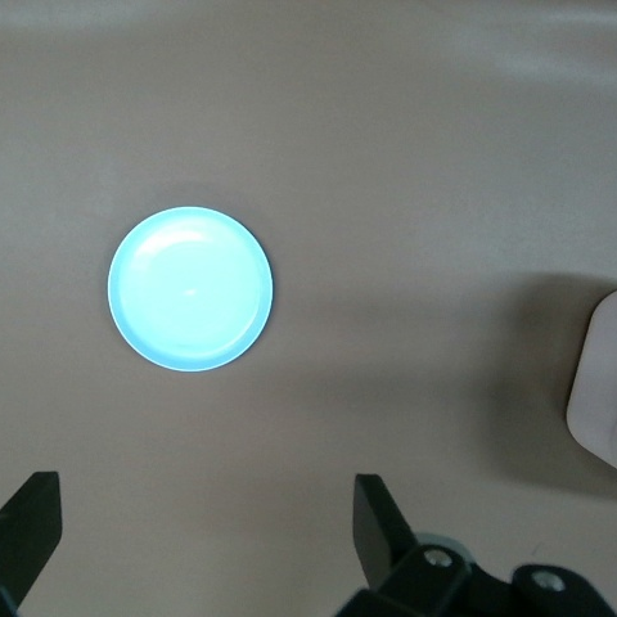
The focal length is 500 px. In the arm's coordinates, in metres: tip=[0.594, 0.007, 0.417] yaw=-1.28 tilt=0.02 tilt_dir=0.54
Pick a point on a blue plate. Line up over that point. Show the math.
Blue plate: pixel (190, 288)
Where the gripper would land: (231, 342)
Gap right in the image ≈ -0.046 m
Gap up in the image ≈ 0.063 m
Image right, in the arm's axes = (cos(yaw), sin(yaw)) = (cos(-1.28), sin(-1.28)) = (0.287, -0.958)
Image up, in the arm's axes = (-sin(yaw), cos(yaw)) = (0.958, 0.287)
Move = gap right · image right + gap up · image up = -0.046 · (0.287, -0.958) + 0.063 · (0.958, 0.287) = (0.047, 0.062) m
New position = tip + move = (0.594, 0.007) + (0.047, 0.062) = (0.641, 0.069) m
Distance to move = √(0.047² + 0.062²) = 0.078 m
Already lined up (within 0.02 m)? 0.078 ≥ 0.02, so no
